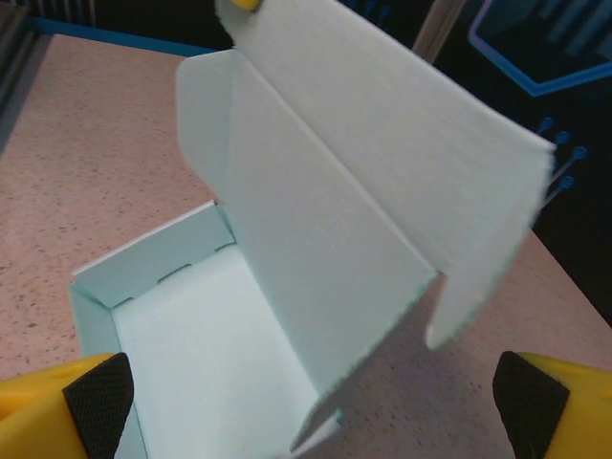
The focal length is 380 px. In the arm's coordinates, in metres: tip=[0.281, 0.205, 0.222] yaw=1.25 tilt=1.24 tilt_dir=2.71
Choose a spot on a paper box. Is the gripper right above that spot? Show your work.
Paper box: at (366, 179)
Where the gripper would land: below the picture
Offset right in the picture ≈ 0.009 m
Offset up in the picture ≈ 0.048 m
Picture right, in the arm's axes = (cos(yaw), sin(yaw)) = (cos(1.25), sin(1.25)) = (0.315, 0.949)
Picture up, in the arm's axes = (-sin(yaw), cos(yaw)) = (-0.949, 0.315)
Move = offset right · picture right + offset up · picture up = 0.009 · (0.315, 0.949) + 0.048 · (-0.949, 0.315) = (-0.043, 0.024) m
Target = tip + move = (0.281, 0.205) + (-0.043, 0.024) = (0.238, 0.229) m
Length of the move = √((-0.043)² + 0.024²) = 0.049 m
Lined up (within 0.02 m)? 0.049 ≥ 0.02, so no
